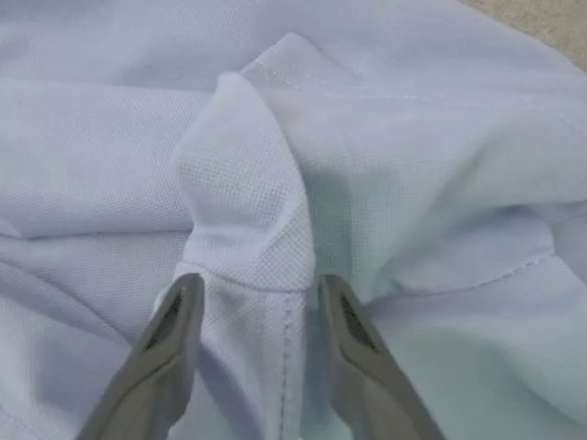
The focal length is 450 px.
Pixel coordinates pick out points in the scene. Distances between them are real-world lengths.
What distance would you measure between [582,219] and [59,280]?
17.3 centimetres

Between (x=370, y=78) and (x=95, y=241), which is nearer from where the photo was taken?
(x=95, y=241)

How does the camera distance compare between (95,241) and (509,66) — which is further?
(509,66)

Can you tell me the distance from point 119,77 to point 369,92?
102 mm

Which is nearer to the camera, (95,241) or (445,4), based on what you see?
(95,241)

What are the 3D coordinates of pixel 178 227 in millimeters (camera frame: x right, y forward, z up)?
(-40, 155, -3)

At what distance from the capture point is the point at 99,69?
18.5 cm

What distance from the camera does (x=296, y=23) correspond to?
0.601 ft

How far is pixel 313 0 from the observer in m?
0.181

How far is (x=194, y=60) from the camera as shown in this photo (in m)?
0.184

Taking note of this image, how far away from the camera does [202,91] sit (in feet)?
0.596

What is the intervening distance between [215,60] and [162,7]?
3.2 cm

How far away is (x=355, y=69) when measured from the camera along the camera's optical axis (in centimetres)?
18.6

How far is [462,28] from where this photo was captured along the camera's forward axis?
0.182 meters

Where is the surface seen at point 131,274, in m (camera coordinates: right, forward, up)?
(-0.057, 0.155, -0.019)

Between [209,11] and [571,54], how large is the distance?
0.150 meters

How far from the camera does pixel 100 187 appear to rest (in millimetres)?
156

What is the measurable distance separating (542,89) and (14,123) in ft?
0.671

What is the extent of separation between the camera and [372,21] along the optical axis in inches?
7.16

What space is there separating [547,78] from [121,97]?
163 mm

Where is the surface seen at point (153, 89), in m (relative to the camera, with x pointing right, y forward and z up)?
(-0.054, 0.172, 0.051)
